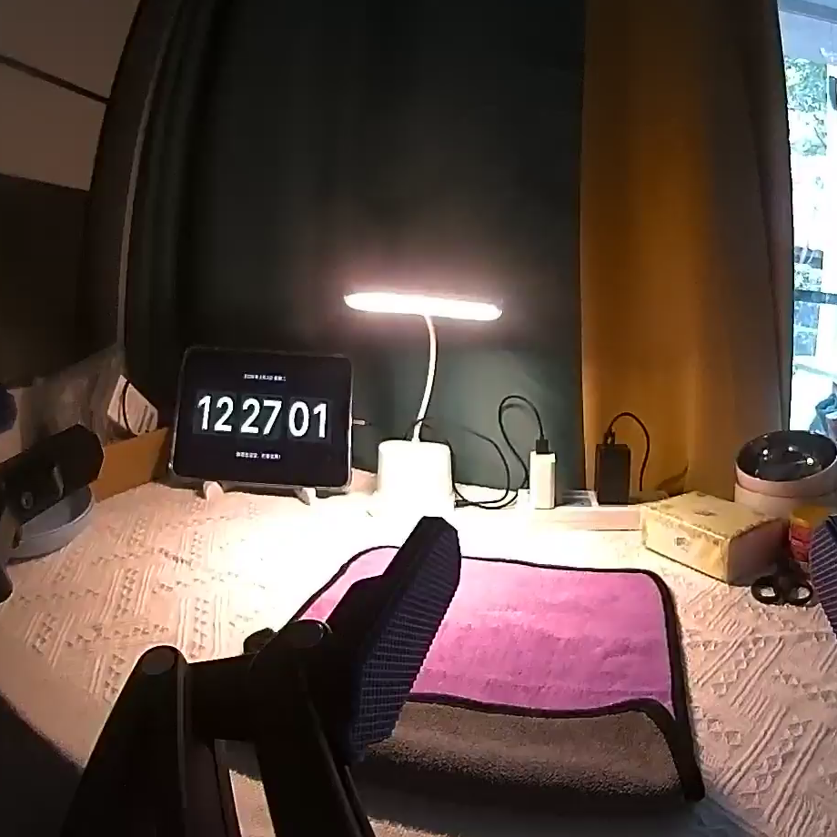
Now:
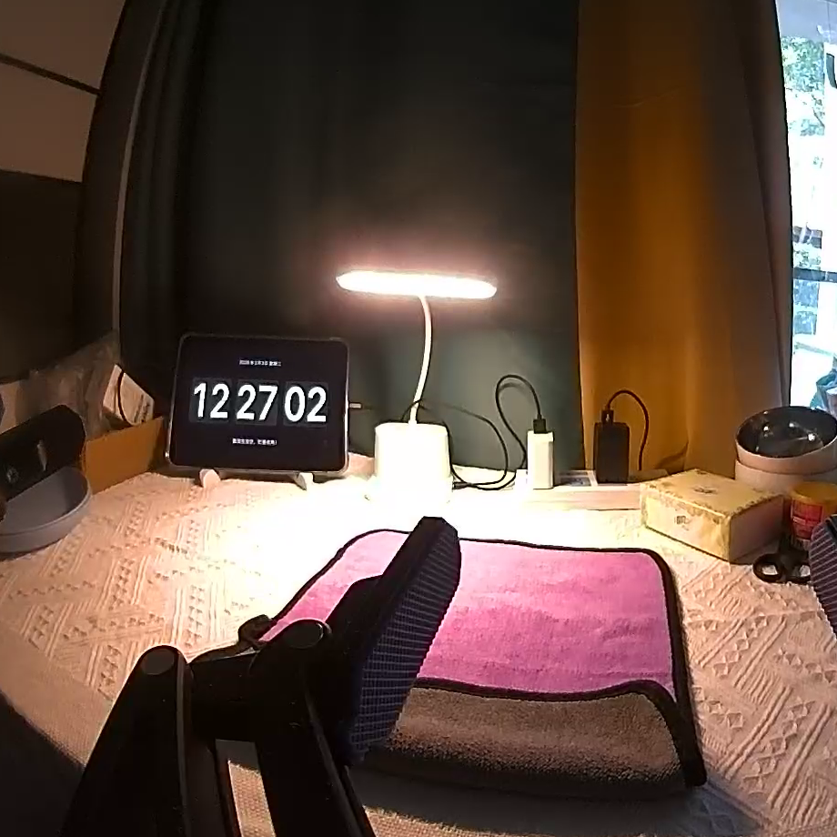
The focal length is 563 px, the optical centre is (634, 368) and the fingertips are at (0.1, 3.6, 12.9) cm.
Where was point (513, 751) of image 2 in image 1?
[516, 765]
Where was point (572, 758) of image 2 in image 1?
[574, 772]
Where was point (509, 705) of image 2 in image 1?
[511, 721]
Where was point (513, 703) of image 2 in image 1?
[516, 719]
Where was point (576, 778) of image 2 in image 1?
[578, 792]
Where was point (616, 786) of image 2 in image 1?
[617, 800]
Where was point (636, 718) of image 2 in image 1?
[636, 735]
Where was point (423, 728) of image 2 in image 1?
[428, 742]
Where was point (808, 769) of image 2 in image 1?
[803, 785]
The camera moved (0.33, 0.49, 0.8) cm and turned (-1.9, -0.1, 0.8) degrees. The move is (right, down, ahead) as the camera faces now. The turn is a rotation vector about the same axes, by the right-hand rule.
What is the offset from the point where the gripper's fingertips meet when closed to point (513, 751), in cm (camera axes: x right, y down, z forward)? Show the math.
Match in image 1: (516, 765)
Lens distortion: significant, but it mostly cancels in the depth
With the camera's turn undone = (516, 765) rotated by (1.9, 0.1, -0.8) degrees = (525, 739)
Disparity in x = 525 − 513 = 12 px
Pixels from centre = 525 − 634 = -109 px
Depth = (focal length × move right − pixels from centre × move ahead) ÷ disparity = (563 × 0.33 − (-109) × 0.8) ÷ 12 = (185.79 − (-87.2)) ÷ 12 = 272.99 ÷ 12 = 22.7 cm
Right of the camera ≈ -6.0 cm
Down from the camera ≈ 19.0 cm
From the fingertips = (right, down, depth) − fingertips = (-6.0, 19.0, 22.7) − (0.1, 3.6, 12.9) = (-6.1, 15.4, 9.8) cm
If I closed now, would that point be between the fingertips? no
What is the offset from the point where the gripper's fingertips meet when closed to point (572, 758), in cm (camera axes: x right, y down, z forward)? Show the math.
Match in image 1: (574, 772)
Lens distortion: too large to triangulate
Estimated depth ≈ 23.0 cm
Right of the camera ≈ -3.1 cm
Down from the camera ≈ 19.4 cm
From the fingertips = (right, down, depth) − fingertips = (-3.1, 19.4, 23.0) − (0.1, 3.6, 12.9) = (-3.2, 15.8, 10.1) cm
If I closed now, would that point be between the fingertips? no
